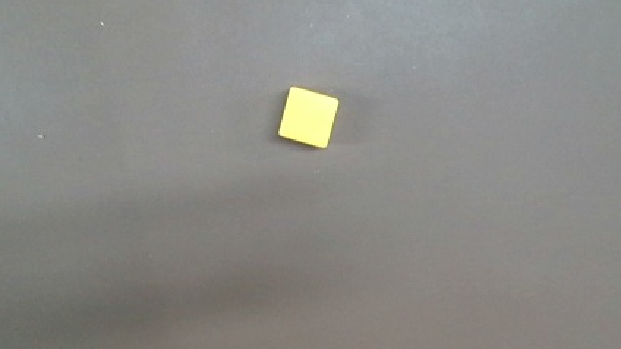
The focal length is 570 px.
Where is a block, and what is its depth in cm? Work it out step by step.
Location: (309, 115)
Edge pixels: (301, 141), (315, 93)
Size in the image = √((315 - 301)² + (141 - 93)²) = 50 px
Physical size ≈ 5.0 cm
Depth = focal length × physical size / size in the image = 570 × 5.0 / 50 = 57.0 cm
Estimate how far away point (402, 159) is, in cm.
62.8
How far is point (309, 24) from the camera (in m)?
0.589
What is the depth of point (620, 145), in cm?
63.1
